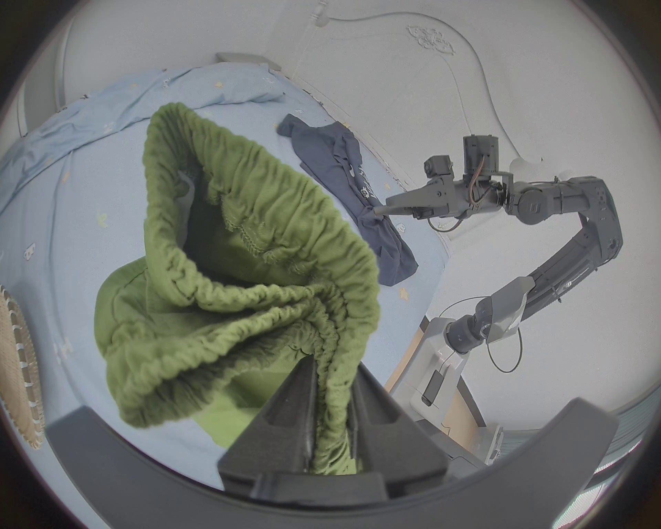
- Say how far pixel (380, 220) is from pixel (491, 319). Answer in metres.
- About 0.356 metres.
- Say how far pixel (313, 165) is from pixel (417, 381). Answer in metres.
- About 0.603 metres.
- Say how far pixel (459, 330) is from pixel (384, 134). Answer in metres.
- About 0.796 metres.
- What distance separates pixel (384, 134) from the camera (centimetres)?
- 66.0 centimetres, roughly.
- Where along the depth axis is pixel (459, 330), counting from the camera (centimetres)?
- I'd say 35.9 centimetres.
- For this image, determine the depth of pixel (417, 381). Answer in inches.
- Roughly 12.9 inches.
